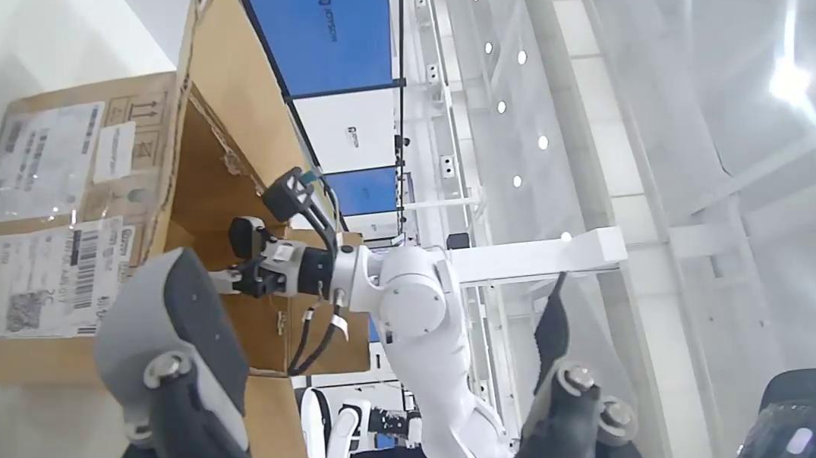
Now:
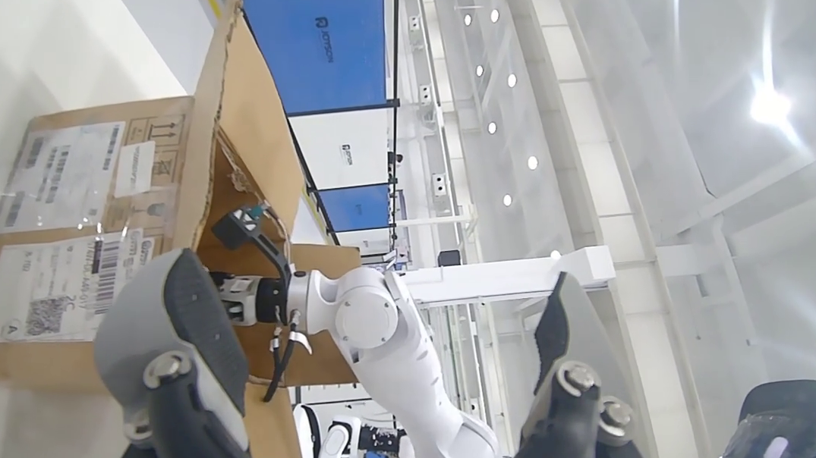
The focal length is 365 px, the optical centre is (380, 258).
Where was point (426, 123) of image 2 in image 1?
[434, 103]
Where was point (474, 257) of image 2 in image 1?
[483, 239]
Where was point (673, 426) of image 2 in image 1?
[684, 408]
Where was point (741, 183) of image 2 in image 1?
[758, 162]
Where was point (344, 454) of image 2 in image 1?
[355, 436]
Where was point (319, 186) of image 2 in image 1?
[324, 169]
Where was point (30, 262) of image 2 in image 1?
[9, 254]
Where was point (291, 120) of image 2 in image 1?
[296, 102]
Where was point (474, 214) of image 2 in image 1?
[483, 196]
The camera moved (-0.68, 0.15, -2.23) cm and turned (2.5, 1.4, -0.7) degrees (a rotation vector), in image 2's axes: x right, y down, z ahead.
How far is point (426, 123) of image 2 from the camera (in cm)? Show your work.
In image 1: (434, 103)
Lens distortion: small
Without the rotation = (434, 103) rotated by (-2.5, -1.4, 0.7) degrees = (426, 123)
Disparity in x = 426 - 426 = 0 px, too small to triangulate
Depth by eye ≈ 668.5 cm
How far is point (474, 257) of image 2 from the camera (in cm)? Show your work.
In image 1: (483, 239)
Lens distortion: small
Without the rotation = (483, 239) rotated by (-2.5, -1.4, 0.7) degrees = (473, 256)
Disparity in x = 473 - 474 = -1 px, too small to triangulate
Depth by eye ≈ 670.8 cm
